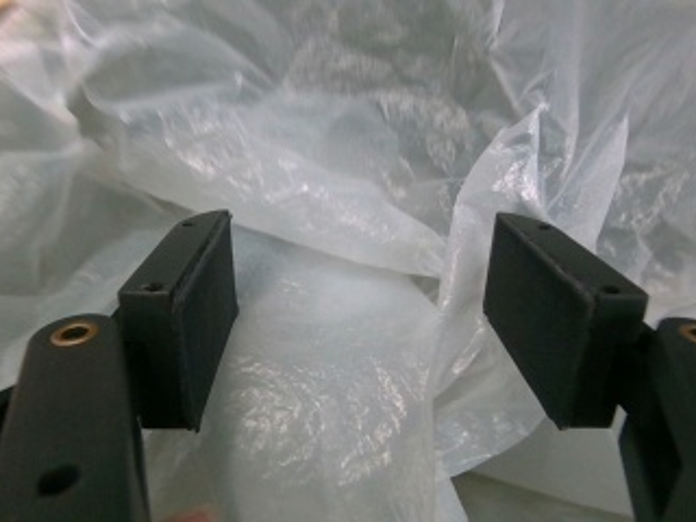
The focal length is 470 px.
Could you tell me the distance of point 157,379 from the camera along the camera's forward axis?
77 millimetres

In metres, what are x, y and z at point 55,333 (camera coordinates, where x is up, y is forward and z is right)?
(-0.011, 0.070, -0.045)

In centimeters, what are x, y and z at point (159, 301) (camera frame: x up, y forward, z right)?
(-0.6, 7.3, -2.9)

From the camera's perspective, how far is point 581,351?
0.258 feet

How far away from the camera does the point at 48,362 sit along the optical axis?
0.210 ft

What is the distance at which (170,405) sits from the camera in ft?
0.257

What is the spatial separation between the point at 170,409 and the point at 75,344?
1.9cm

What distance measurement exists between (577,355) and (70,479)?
7.4 cm

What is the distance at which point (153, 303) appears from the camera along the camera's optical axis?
73mm

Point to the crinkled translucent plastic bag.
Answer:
(331, 164)

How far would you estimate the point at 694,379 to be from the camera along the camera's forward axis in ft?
0.207

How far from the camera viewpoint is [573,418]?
8.2 cm

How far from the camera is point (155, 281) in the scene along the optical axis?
76 millimetres
